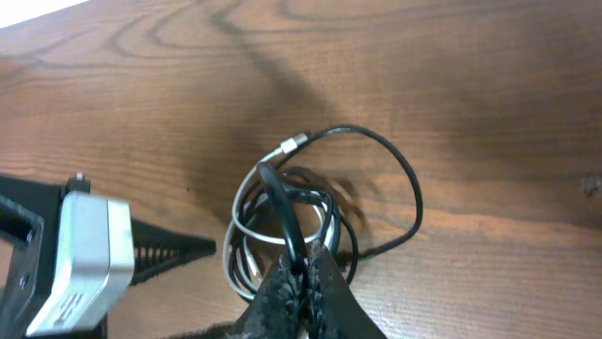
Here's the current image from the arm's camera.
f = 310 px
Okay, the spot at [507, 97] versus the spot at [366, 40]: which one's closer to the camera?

spot at [507, 97]

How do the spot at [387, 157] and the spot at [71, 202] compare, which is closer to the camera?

spot at [71, 202]

